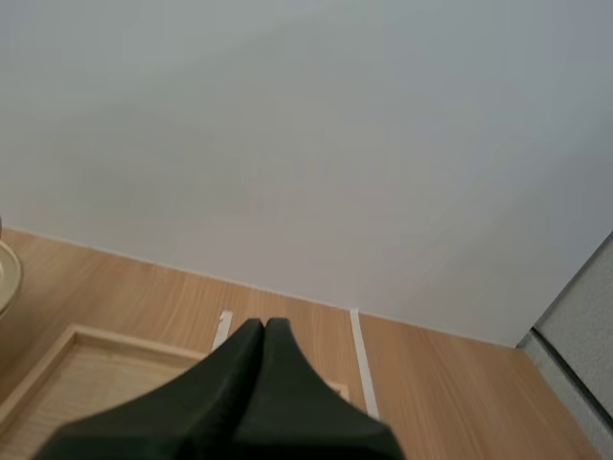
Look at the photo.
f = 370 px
Comparing the spot at pixel 324,62 and the spot at pixel 359,252, the more distant object is the spot at pixel 359,252.
Comparing the spot at pixel 355,23 and the spot at pixel 160,249, the more distant object is the spot at pixel 160,249.
Comparing the spot at pixel 122,229 and the spot at pixel 121,57, the more distant object is the spot at pixel 122,229.
Straight-line distance, the spot at pixel 355,23 to the spot at pixel 121,57: 0.224 m.
From where the picture was taken, the spot at pixel 431,18 is about 0.330 m away.
Going straight from the spot at pixel 324,62 to the spot at pixel 359,252 covers 0.221 m.
